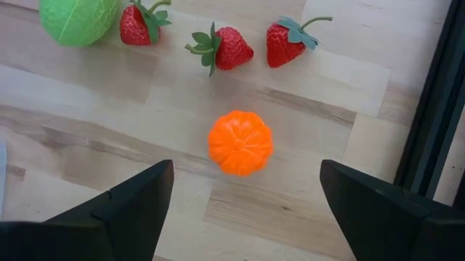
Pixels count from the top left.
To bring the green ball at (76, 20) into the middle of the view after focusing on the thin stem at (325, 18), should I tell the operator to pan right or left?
Left.
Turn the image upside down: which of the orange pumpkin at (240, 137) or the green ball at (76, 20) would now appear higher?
The orange pumpkin.
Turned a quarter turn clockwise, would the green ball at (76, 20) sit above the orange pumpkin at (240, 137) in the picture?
Yes.
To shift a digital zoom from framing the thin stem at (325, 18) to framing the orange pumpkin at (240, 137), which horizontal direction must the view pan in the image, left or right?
Left.
